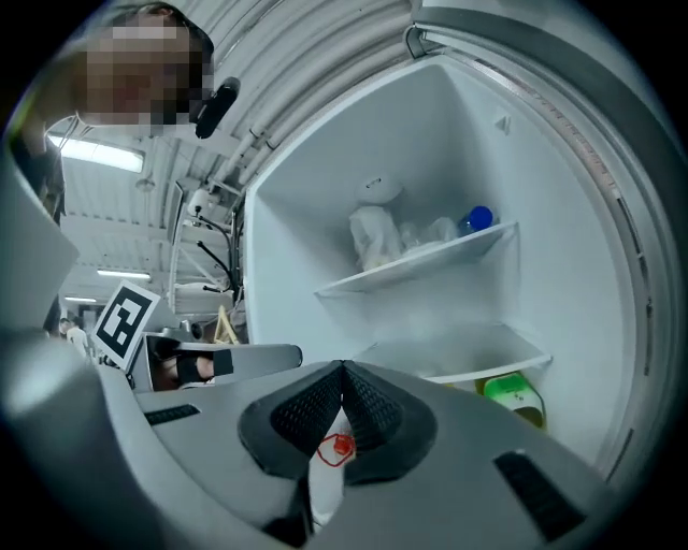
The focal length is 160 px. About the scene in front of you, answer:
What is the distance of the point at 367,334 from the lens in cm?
52.3

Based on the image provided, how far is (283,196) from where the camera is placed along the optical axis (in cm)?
33.8

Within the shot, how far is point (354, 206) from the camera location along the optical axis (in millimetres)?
419

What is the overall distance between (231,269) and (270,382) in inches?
28.14

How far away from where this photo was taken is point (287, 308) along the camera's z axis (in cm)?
30.6

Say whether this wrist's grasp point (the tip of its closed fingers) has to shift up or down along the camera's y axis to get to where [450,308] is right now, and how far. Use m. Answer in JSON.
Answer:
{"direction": "down", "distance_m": 0.043}

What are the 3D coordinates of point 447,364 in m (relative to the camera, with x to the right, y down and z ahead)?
(0.321, 0.270, 0.418)

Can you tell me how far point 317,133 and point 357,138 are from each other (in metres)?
0.070

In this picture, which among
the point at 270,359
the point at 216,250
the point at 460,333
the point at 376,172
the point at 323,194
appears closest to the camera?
the point at 270,359

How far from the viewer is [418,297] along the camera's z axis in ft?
1.651

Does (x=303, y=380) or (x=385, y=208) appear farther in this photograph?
(x=385, y=208)

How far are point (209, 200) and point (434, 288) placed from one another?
1.649 meters

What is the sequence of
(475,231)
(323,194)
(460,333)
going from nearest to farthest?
(475,231)
(323,194)
(460,333)

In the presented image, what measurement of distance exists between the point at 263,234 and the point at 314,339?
0.246 meters

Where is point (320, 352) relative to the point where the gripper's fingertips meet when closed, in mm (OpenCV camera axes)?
(-44, 113, 232)

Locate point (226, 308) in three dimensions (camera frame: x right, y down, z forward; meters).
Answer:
(-0.469, 0.125, 0.562)

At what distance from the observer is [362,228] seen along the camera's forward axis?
40.5cm

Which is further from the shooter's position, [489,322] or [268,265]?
[489,322]

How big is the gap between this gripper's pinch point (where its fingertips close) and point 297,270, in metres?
0.276

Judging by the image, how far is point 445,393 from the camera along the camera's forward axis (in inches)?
2.41

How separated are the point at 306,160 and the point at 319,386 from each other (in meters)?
0.346

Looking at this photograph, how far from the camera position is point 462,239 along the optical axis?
21.1 centimetres

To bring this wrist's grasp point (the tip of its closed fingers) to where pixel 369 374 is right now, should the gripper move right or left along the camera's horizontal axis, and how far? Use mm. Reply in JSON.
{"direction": "right", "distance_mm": 22}

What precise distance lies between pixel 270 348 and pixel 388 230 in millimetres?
363

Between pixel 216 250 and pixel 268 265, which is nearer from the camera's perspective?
pixel 268 265

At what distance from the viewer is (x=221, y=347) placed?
103mm

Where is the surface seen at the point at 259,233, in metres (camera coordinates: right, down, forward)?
(-0.169, -0.088, 0.299)
